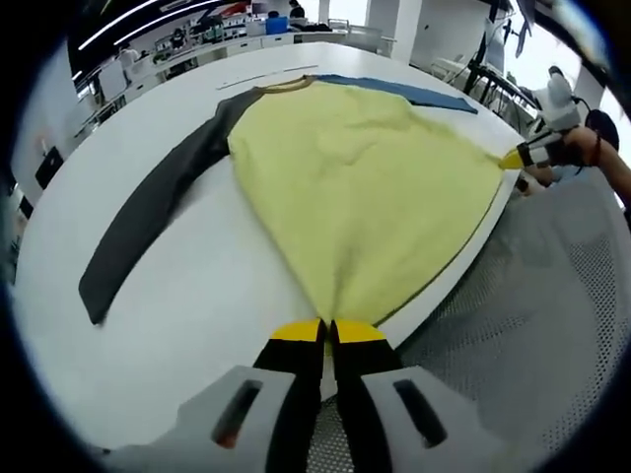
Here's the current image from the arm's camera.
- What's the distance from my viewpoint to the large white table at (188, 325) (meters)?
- Roughly 0.125 m.
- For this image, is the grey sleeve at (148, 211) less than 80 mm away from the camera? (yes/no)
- No.
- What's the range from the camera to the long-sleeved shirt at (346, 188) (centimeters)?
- 18.8 cm from the camera.
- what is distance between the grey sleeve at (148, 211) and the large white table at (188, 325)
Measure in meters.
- The distance is about 0.143 m.
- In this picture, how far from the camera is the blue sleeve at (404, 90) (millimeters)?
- Somewhere near 378 mm.
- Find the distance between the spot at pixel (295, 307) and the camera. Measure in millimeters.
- Looks like 141 mm.
